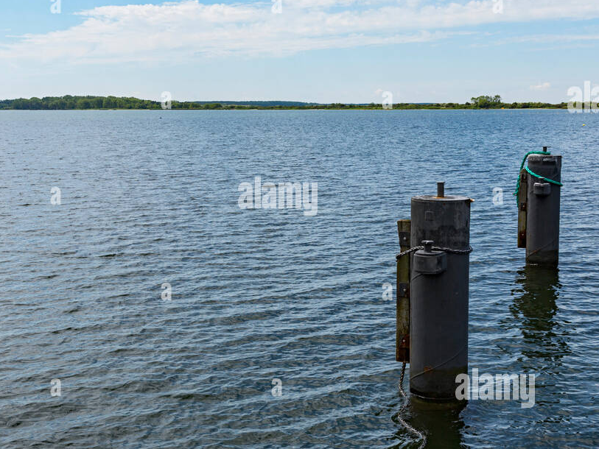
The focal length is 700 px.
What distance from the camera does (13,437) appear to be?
12.3 metres

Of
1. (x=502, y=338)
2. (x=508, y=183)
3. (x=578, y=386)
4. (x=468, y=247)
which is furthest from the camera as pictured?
(x=508, y=183)

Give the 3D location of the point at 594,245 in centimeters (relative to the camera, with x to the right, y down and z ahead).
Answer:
(1164, 84, 2795)

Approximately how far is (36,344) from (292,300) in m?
7.29

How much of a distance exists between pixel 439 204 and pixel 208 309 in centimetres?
946

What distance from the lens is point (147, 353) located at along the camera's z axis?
16274 millimetres

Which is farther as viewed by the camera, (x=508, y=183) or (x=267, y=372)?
(x=508, y=183)

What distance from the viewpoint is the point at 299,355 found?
16261 millimetres

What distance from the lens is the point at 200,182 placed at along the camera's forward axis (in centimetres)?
5332

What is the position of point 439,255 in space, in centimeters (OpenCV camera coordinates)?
(236, 53, 1188)

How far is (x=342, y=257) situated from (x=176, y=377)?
12156 mm

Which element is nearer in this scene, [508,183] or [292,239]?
[292,239]

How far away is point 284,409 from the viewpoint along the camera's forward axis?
43.9 ft

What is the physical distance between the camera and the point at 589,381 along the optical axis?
14.7 metres

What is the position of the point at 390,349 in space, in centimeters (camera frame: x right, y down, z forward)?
(213, 297, 1650)

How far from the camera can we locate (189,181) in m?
53.9

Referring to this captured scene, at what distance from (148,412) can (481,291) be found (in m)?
11.9

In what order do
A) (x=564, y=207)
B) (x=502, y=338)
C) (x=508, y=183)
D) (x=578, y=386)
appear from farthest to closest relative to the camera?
(x=508, y=183), (x=564, y=207), (x=502, y=338), (x=578, y=386)

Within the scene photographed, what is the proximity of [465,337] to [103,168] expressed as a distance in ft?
189

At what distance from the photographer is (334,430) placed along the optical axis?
12584 mm

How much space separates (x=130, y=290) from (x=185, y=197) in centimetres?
2251

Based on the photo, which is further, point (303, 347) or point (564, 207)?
point (564, 207)

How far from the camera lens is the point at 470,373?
1508 cm
